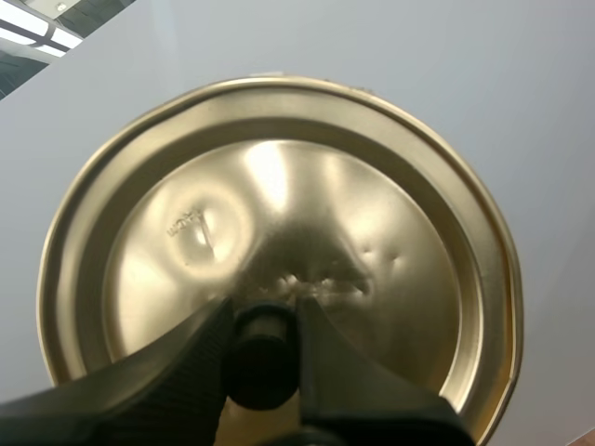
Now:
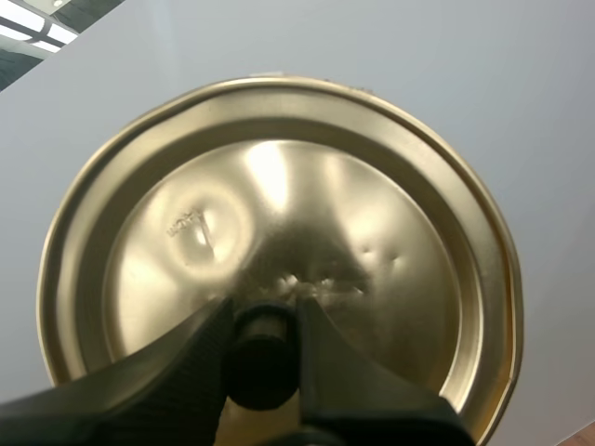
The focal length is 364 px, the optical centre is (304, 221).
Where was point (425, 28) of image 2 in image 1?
[424, 27]
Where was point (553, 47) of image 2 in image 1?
[553, 46]
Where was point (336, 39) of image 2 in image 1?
[335, 38]
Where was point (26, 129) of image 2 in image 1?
[25, 129]
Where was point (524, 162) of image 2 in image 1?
[524, 161]
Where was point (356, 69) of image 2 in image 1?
[355, 68]
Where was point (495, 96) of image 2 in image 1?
[495, 95]
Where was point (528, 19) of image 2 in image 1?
[528, 18]
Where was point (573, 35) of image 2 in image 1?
[572, 34]
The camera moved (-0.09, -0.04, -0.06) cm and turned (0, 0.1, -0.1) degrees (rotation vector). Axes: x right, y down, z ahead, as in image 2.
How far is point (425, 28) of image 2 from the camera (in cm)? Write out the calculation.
In image 1: (424, 27)
Lens distortion: small
Without the rotation = (424, 27) rotated by (0, -0.1, 0.1) degrees = (424, 27)
Parallax in x = 424 − 425 = -1 px, too small to triangulate
Estimated depth ≈ 33.3 cm
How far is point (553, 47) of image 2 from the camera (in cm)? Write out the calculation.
In image 1: (553, 46)
Lens distortion: small
Without the rotation = (553, 46) rotated by (0, -0.1, 0.1) degrees = (552, 47)
Parallax in x = 552 − 553 = -1 px, too small to triangulate
Estimated depth ≈ 35.0 cm
